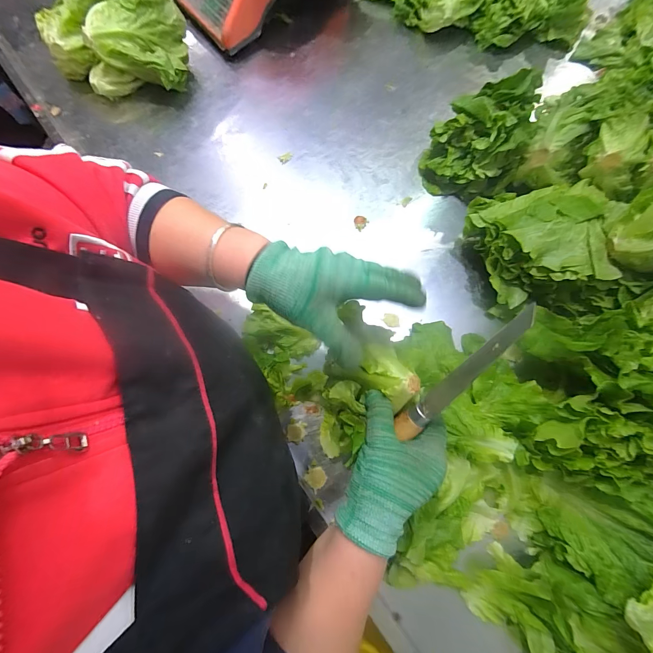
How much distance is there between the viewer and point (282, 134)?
1.898 feet

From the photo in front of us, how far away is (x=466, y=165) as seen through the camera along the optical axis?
1.595 feet

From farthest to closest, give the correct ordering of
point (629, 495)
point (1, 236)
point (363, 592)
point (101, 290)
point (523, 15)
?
point (523, 15), point (629, 495), point (363, 592), point (101, 290), point (1, 236)

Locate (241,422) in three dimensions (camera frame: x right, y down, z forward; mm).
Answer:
(-63, 72, 239)

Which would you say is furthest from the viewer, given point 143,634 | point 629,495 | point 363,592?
point 629,495

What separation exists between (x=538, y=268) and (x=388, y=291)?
26.1 centimetres

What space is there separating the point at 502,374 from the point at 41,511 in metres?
0.450

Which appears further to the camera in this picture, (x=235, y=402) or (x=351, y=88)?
(x=351, y=88)

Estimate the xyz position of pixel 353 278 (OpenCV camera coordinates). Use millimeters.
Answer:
(22, -38, 257)

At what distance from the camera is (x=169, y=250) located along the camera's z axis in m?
0.283

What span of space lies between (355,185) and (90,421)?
49.7 cm

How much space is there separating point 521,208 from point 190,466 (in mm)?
474

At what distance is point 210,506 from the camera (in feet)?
0.633

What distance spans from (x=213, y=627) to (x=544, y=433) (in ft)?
1.108

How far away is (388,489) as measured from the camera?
0.799 ft

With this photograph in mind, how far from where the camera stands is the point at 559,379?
43.4 centimetres

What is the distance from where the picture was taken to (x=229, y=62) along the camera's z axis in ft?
2.081

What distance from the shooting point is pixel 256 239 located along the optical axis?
279 mm

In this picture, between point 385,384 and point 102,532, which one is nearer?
point 102,532

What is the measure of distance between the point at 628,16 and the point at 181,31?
2.633 feet

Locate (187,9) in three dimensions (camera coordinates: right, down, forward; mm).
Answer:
(-269, -612, 621)

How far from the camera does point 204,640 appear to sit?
0.149 meters
